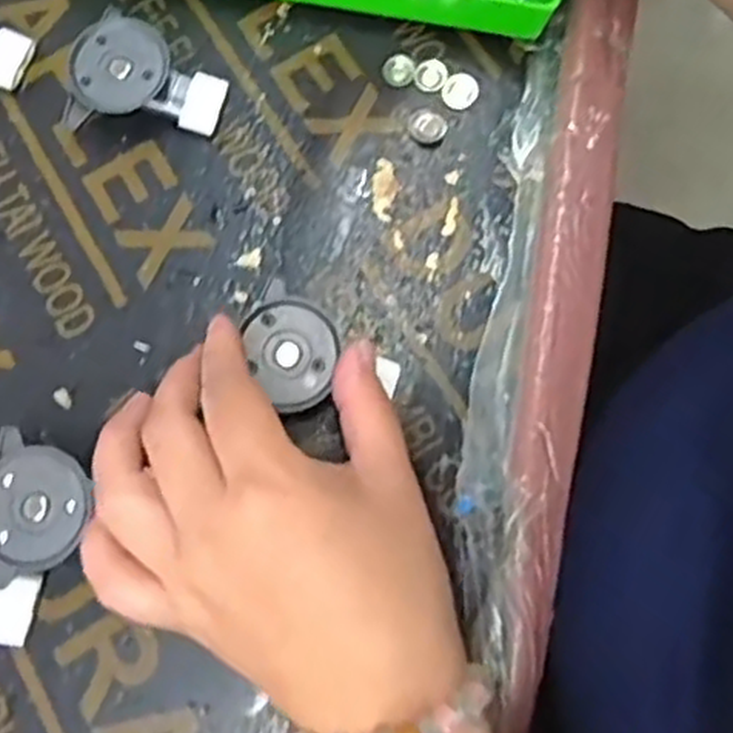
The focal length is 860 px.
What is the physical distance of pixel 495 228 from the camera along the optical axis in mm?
375

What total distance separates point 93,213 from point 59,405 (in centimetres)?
8.4

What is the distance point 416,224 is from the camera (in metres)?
0.377

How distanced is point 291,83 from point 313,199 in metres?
0.057

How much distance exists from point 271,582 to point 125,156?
20.3cm

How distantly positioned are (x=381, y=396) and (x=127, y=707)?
154 millimetres

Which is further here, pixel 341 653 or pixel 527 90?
pixel 527 90

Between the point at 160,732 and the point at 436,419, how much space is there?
0.157m

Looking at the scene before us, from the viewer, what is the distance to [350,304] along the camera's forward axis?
37.2cm

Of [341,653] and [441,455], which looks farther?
[441,455]

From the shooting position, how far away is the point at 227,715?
35.7 centimetres

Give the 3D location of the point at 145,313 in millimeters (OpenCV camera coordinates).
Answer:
(-96, -24, 370)

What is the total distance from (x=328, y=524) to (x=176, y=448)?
0.062 m

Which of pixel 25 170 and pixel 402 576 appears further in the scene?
pixel 25 170

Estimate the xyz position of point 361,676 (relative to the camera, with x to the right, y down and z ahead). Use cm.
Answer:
(-0.3, 9.0, 28.3)

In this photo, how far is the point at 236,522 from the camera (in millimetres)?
280

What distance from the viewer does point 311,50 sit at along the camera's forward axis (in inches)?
15.02

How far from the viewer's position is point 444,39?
38.0cm

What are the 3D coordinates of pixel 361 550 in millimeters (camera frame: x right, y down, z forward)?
(-2, 55, 287)

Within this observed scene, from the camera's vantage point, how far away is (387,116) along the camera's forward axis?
38.0 cm

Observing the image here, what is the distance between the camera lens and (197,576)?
0.964ft
